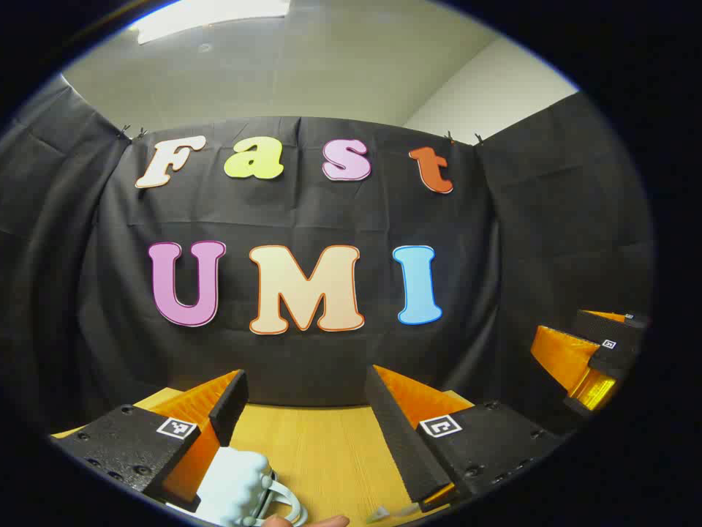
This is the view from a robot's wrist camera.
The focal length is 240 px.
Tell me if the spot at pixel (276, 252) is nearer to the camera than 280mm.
nope
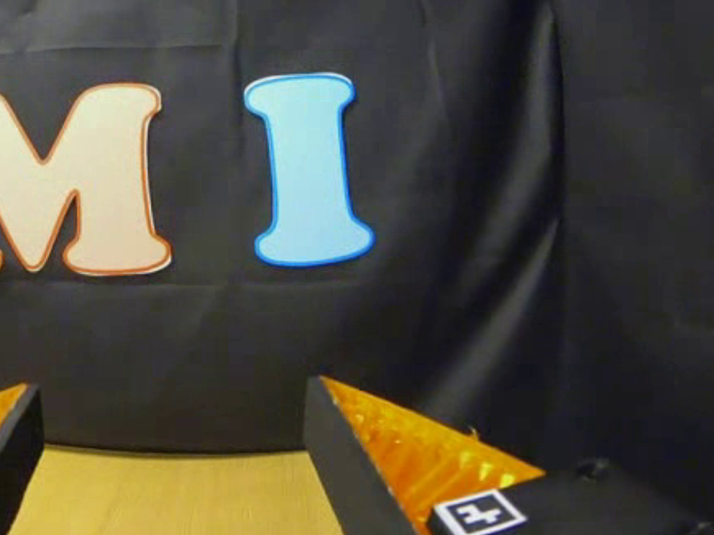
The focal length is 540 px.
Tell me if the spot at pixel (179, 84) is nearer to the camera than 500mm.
nope
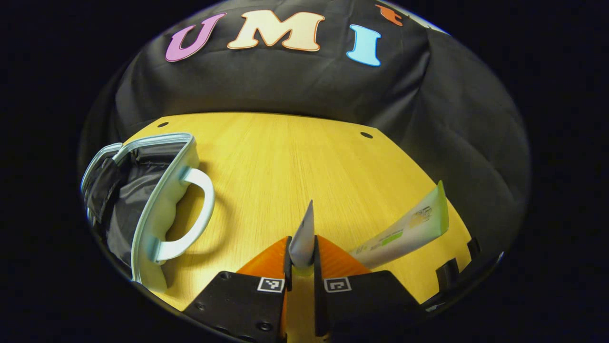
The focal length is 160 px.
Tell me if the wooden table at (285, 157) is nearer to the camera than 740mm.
yep
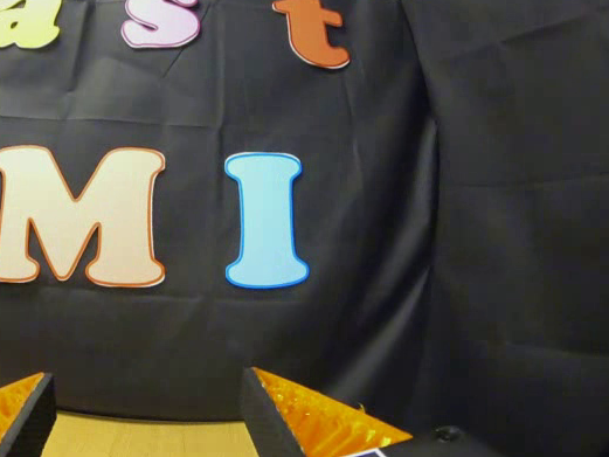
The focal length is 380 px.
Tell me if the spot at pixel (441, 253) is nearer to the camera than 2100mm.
yep
